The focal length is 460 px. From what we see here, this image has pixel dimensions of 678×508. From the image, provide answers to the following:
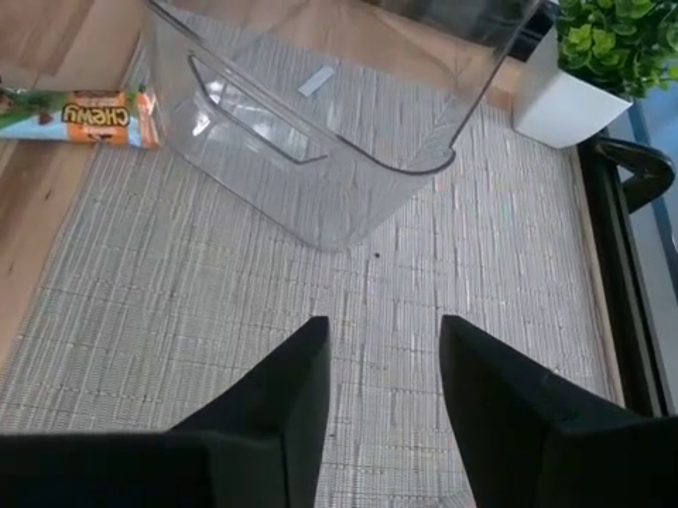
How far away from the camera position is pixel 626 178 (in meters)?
0.413

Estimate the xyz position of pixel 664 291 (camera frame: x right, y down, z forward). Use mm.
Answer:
(1214, 139, 1690)

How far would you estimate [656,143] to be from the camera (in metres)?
2.074

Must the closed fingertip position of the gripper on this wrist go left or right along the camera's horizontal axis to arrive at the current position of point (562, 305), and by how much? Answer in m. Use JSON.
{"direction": "right", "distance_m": 0.155}

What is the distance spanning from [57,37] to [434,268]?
29.1 centimetres

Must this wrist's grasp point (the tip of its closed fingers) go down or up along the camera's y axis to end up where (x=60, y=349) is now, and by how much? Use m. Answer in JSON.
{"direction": "down", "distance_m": 0.027}

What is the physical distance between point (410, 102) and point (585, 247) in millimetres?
186

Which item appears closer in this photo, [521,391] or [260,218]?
[521,391]

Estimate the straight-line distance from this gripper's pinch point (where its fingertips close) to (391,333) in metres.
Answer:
0.177

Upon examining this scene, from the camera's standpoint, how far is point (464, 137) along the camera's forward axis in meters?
0.382

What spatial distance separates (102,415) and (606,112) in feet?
1.330

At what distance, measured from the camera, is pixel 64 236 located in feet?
0.796

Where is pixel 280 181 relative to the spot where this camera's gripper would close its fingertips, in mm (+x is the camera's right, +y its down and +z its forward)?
(-42, -58, 137)

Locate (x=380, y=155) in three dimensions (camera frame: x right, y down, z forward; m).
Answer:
(0.031, -0.074, 0.344)

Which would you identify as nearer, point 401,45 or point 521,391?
point 521,391

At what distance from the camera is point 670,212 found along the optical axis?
189.5cm

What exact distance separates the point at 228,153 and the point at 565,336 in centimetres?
26.2

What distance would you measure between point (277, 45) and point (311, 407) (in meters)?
0.339

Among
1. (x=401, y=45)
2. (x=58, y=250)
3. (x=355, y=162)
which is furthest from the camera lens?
(x=401, y=45)

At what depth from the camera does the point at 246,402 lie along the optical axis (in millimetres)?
65

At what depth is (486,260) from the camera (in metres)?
0.332

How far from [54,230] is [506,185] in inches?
12.58

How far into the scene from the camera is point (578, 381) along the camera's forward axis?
1.027 ft

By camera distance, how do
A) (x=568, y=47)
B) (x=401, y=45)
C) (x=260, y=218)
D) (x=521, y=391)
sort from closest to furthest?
(x=521, y=391) < (x=260, y=218) < (x=568, y=47) < (x=401, y=45)

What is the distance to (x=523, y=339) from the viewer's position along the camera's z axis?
31.3 centimetres

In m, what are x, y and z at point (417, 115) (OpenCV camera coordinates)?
(0.064, -0.114, 0.374)

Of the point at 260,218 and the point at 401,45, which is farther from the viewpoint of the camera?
the point at 401,45
